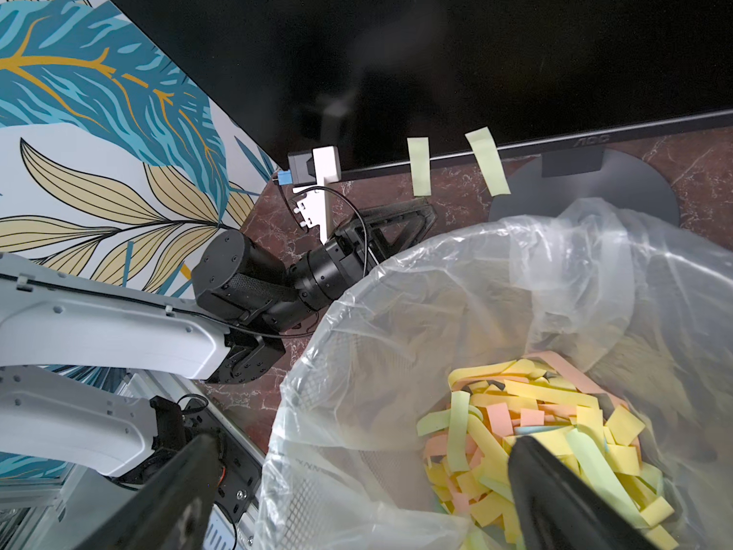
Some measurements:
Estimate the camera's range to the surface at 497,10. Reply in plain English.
The camera is 19.0 cm from the surface at 497,10.
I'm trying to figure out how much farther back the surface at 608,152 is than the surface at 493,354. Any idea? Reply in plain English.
Estimated 11.6 cm.
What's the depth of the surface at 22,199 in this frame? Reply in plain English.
I'd say 47.6 cm.
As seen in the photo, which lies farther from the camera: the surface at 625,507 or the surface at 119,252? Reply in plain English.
Looks like the surface at 119,252.
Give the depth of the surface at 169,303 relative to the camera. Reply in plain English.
Maybe 29.3 cm.
